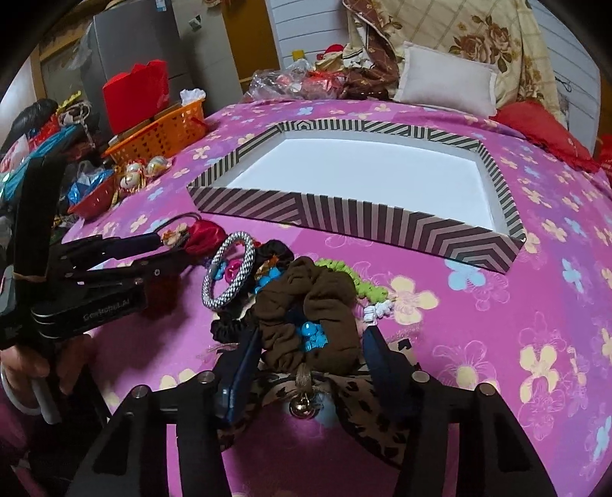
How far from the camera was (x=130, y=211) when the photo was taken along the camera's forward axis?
334mm

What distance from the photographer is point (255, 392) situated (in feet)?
0.332

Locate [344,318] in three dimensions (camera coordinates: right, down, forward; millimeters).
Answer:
(17, 22, 108)

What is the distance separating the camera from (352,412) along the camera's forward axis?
8.5 cm

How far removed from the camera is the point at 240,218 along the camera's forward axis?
0.776ft

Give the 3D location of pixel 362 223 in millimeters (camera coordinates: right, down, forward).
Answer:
(41, -37, 172)

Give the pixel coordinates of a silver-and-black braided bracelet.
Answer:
(229, 275)

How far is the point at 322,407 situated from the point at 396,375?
58mm

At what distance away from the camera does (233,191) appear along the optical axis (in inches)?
8.07

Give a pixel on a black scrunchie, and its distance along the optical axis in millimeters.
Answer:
(233,328), 140 millimeters

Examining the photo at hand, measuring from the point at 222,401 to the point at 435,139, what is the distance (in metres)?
0.376

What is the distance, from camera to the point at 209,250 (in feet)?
0.620

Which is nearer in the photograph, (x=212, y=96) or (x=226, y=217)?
(x=226, y=217)

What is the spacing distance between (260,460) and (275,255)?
0.131 metres

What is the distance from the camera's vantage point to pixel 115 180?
0.369m

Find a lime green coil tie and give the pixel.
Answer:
(351, 275)

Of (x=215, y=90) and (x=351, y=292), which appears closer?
(x=351, y=292)

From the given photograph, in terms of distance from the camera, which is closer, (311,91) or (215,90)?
(311,91)

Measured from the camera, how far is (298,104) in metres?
0.641

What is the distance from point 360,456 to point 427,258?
0.144m

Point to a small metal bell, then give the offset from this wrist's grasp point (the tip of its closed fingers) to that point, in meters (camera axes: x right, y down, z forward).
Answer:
[302, 397], offset (-0.004, 0.026, -0.023)

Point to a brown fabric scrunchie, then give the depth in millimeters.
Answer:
[306,302], 114 millimeters
